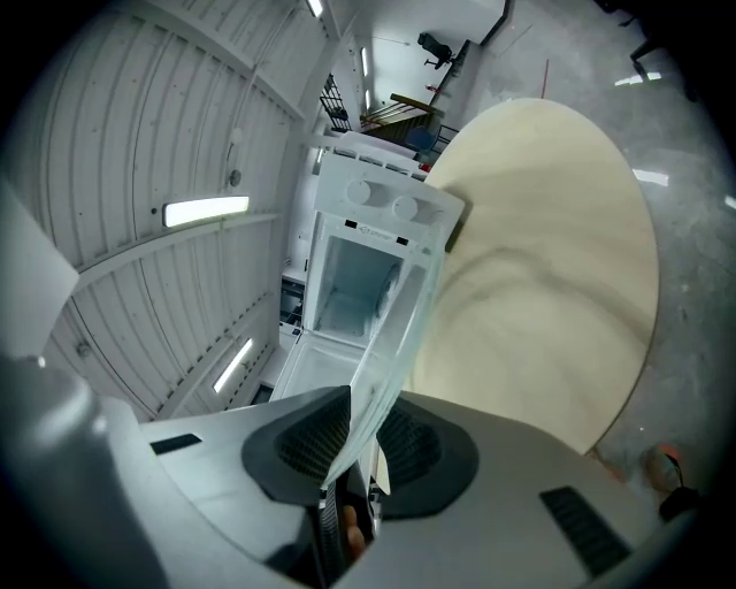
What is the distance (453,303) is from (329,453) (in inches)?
9.79

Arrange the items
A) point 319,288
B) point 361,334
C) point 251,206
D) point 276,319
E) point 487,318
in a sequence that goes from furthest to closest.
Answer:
point 276,319 → point 251,206 → point 361,334 → point 319,288 → point 487,318

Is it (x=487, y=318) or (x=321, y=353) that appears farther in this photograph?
(x=321, y=353)

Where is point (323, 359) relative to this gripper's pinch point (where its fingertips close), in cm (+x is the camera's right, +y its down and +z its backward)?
(-10.3, 10.3, -34.0)

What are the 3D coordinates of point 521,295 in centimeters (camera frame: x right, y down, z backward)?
(15.4, -0.6, -13.6)

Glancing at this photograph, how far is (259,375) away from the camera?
12.614ft

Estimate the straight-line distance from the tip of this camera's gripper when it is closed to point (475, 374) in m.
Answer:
0.149

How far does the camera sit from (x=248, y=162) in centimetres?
185.1

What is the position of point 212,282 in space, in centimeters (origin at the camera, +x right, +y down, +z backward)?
(-220.9, -27.6, -203.2)

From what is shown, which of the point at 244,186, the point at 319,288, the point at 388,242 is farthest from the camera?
the point at 244,186

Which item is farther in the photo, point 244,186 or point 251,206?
point 251,206

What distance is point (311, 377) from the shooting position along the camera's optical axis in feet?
1.314

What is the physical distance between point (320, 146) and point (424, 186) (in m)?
3.434

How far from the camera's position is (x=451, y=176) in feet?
1.173

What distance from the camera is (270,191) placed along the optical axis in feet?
8.840

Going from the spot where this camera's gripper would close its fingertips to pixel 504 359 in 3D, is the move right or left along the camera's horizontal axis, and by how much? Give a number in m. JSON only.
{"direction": "right", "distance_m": 0.143}

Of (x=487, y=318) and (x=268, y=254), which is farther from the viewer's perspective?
(x=268, y=254)

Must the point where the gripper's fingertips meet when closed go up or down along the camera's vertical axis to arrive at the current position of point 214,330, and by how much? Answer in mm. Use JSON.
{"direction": "down", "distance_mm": 424}

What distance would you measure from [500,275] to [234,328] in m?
3.699

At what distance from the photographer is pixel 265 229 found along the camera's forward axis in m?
3.011

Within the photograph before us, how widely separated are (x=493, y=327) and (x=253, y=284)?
3918mm

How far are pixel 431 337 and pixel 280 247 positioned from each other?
3.965m

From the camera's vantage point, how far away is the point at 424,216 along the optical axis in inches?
10.12

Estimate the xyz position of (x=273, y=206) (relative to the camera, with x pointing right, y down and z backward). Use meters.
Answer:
(-1.814, -1.884, -2.959)

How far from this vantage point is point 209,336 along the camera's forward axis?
2.194m

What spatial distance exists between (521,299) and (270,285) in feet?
14.604

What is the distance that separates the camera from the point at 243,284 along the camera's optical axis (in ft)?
9.393
